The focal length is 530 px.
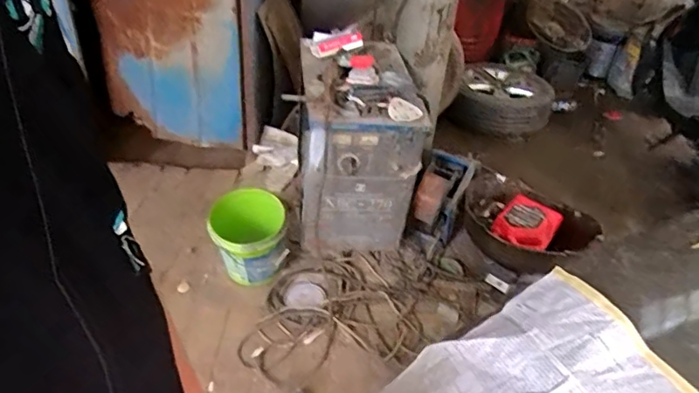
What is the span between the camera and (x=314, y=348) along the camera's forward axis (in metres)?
1.687

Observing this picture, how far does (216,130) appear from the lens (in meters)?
2.328

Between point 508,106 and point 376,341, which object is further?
point 508,106

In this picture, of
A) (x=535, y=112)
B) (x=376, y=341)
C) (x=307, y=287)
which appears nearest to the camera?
(x=376, y=341)

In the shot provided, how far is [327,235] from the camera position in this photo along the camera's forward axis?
73.60 inches

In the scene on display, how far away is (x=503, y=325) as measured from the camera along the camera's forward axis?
0.640 m

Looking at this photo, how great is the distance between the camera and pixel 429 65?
204.9 centimetres

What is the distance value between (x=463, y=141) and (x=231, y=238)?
160.6 cm

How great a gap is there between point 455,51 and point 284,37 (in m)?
0.822

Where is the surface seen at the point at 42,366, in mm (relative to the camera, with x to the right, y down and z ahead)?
(-123, 68, 213)

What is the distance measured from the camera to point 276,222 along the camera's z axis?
5.823ft

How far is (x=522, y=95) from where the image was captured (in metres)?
2.796

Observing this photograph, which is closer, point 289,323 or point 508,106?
point 289,323

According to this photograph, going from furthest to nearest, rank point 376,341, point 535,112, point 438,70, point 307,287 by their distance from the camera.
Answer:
point 535,112, point 438,70, point 307,287, point 376,341

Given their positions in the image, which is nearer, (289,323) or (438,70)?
(289,323)

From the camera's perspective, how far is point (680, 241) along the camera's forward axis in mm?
735

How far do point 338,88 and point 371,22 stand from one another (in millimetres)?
922

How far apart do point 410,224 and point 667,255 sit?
1322 millimetres

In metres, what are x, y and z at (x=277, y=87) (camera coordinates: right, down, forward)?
(-0.325, -0.491, 2.405)

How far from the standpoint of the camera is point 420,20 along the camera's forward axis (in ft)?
6.451

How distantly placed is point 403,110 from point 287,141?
0.873 m

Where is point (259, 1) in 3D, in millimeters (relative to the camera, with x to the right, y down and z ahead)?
(-364, -785, 2141)

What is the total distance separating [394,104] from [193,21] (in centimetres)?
99.8
